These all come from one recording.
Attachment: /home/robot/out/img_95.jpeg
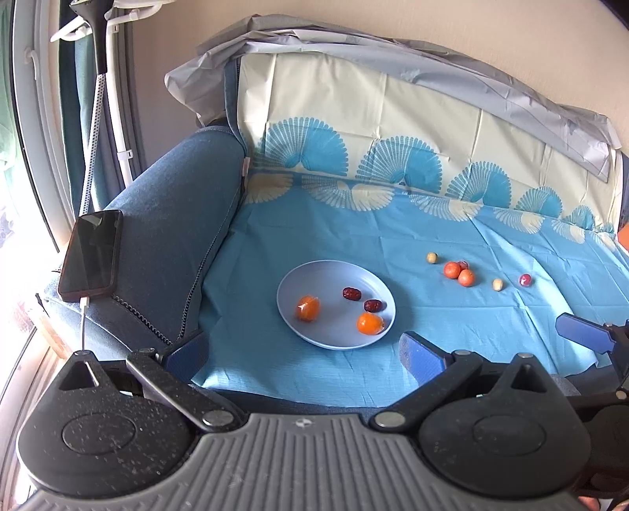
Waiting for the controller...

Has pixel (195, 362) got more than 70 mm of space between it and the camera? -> yes
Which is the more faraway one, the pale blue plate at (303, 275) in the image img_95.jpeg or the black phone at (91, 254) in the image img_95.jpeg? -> pale blue plate
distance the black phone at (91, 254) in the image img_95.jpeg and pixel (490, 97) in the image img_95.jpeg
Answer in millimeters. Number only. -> 1020
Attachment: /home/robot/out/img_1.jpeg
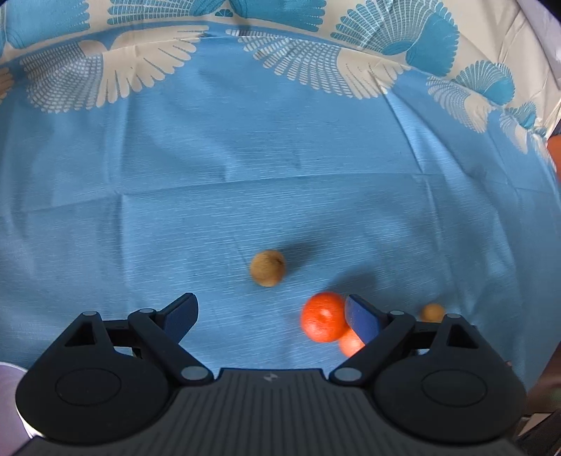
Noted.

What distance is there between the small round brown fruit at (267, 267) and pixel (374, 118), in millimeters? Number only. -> 226
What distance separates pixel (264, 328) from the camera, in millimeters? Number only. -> 183
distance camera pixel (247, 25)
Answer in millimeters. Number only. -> 249
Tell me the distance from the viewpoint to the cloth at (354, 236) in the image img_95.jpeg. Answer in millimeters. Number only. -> 661
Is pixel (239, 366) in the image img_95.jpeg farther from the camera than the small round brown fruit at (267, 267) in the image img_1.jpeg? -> yes
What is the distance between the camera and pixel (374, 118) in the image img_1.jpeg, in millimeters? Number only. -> 274
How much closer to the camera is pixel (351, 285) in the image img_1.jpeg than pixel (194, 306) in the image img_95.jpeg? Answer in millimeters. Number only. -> 218
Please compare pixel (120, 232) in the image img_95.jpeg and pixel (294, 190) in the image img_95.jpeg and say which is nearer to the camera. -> pixel (120, 232) in the image img_95.jpeg
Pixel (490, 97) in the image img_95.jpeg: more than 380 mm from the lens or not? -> yes
